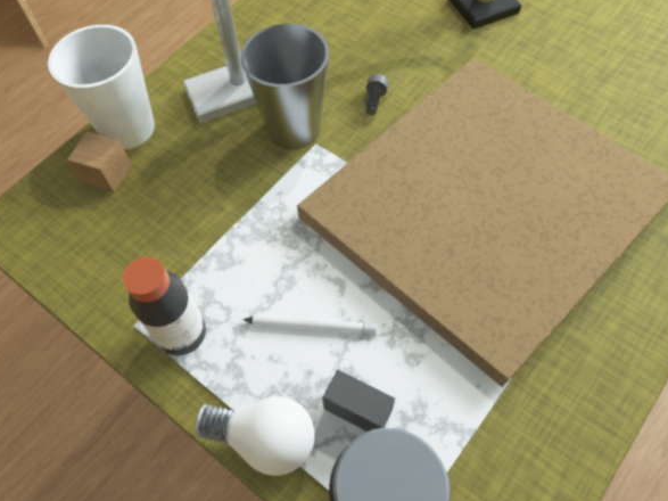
Distance between the cup seen at x=287, y=65 and the bolt seen at x=374, y=92 please
(in mm) Roughly is fine. Number only. 96
am i right that the block seen at x=357, y=402 is further from camera than the cup seen at x=287, y=65
True or false? false
Looking at this photo, is the jar seen at x=388, y=494 or the bolt seen at x=374, y=92 farther from where the picture was taken? bolt
